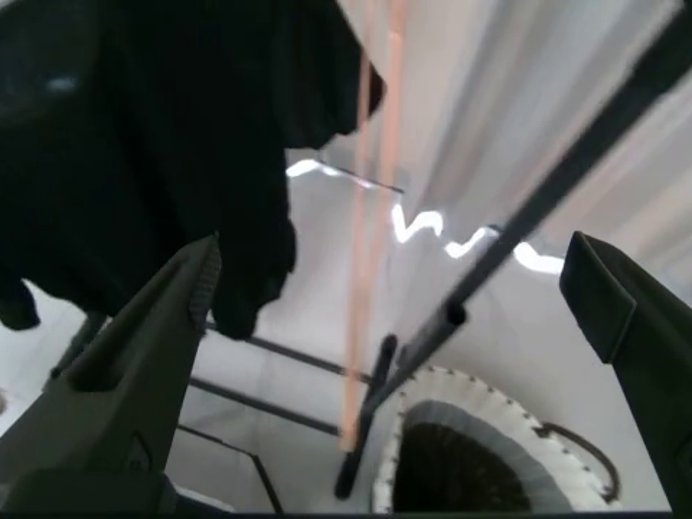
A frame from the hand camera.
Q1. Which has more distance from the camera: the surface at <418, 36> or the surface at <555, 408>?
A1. The surface at <555, 408>.

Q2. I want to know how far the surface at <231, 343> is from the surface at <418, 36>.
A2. About 0.826 metres.

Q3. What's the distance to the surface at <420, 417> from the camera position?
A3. About 0.952 metres.

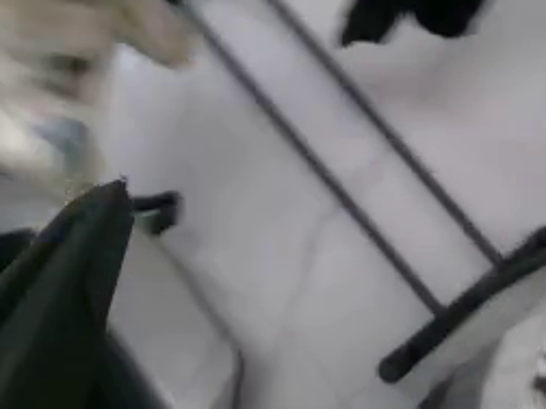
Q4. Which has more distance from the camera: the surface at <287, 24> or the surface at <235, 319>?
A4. The surface at <287, 24>.

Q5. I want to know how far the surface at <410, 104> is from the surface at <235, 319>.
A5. About 0.487 metres.

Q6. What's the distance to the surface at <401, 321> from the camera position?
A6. About 1.069 metres.

